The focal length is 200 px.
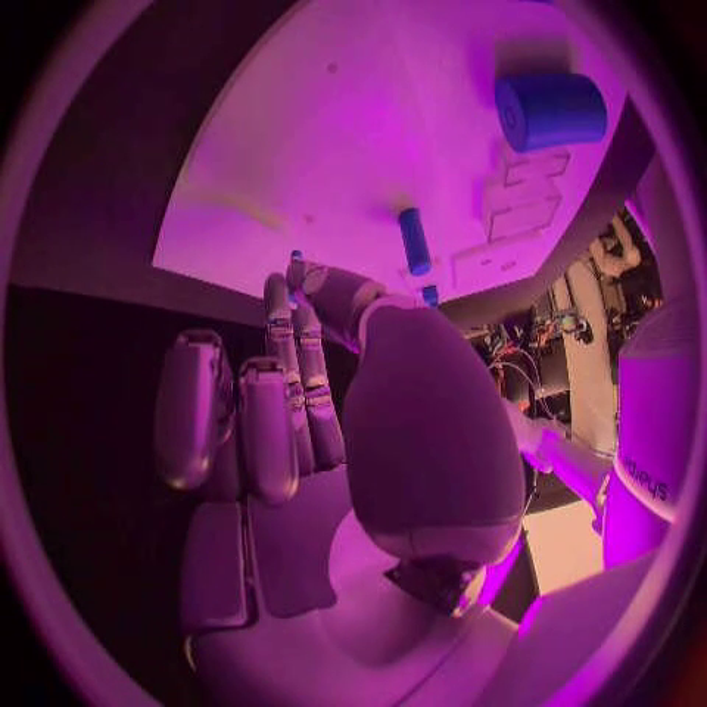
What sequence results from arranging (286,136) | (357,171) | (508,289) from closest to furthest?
(286,136) → (357,171) → (508,289)

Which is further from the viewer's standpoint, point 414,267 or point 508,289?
point 508,289

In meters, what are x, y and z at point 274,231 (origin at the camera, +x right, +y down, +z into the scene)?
(-0.054, -0.069, 0.128)

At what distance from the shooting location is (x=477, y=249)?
18.3 cm

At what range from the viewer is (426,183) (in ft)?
0.35

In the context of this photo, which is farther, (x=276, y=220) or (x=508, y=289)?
(x=508, y=289)

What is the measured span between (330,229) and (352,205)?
0.97 inches

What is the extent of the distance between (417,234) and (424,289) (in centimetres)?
15.0

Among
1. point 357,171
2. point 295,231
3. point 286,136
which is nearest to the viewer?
point 286,136

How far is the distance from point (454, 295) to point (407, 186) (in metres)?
0.25

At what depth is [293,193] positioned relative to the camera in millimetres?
101

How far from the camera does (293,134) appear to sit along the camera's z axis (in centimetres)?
6.9

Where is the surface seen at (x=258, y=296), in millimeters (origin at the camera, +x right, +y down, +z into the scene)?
(-116, -56, 235)

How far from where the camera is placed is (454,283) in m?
0.27

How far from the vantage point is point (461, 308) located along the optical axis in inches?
16.30

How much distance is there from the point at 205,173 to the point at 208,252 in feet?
0.23

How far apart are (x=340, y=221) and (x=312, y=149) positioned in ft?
0.18

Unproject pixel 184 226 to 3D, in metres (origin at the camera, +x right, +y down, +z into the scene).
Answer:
(-0.111, -0.067, 0.096)

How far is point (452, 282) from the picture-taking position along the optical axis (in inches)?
10.22

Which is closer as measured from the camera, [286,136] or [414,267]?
[286,136]

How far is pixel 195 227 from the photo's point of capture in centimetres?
10.1

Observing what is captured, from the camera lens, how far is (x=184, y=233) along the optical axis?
0.333 ft

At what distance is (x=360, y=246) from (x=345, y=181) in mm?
65
